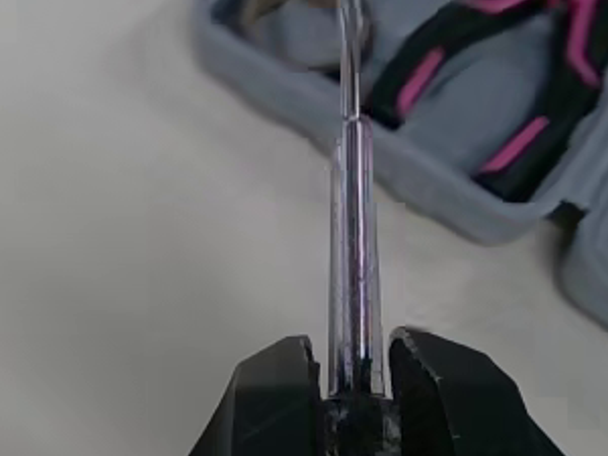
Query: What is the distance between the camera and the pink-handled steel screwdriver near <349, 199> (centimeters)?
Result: 12.4 centimeters
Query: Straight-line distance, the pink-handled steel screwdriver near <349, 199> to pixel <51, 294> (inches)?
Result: 4.2 inches
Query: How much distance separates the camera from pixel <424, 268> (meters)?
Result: 0.224 meters
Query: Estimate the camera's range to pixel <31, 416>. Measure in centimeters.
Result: 18.2 centimeters
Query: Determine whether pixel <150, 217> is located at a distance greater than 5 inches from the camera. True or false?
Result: True
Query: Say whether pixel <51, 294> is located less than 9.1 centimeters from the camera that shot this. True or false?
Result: False
